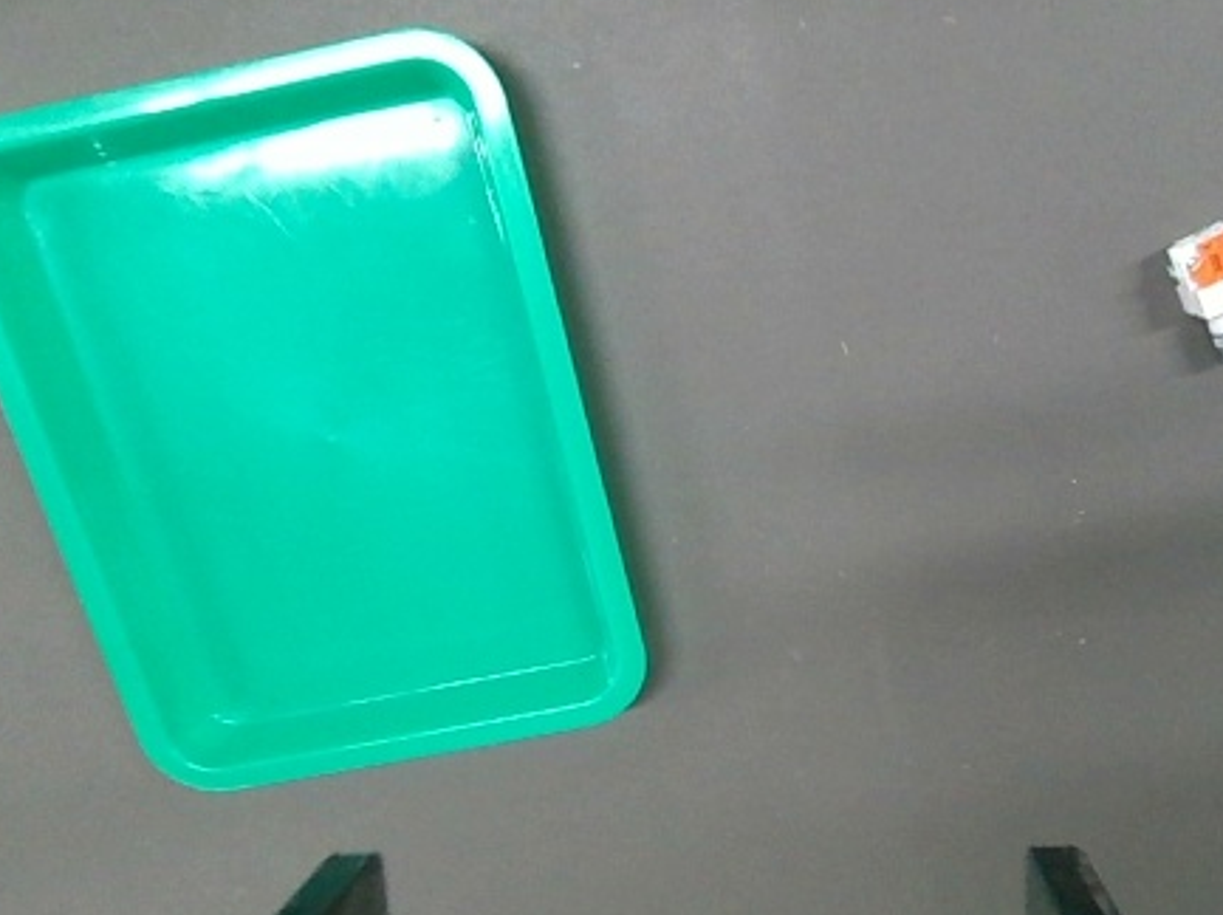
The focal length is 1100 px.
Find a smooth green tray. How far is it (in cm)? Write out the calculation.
Location: (252, 286)
Opposite edges: (197, 78), (369, 762)
Span in the image = √((369 - 197)² + (762 - 78)²) = 705 px
Actual span ≈ 33.0 cm
Depth = focal length · actual span / span in the image = 1100 · 33.0 / 705 = 51.5 cm
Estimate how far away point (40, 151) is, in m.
0.481
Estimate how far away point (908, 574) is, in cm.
55.8
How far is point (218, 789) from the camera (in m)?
0.562
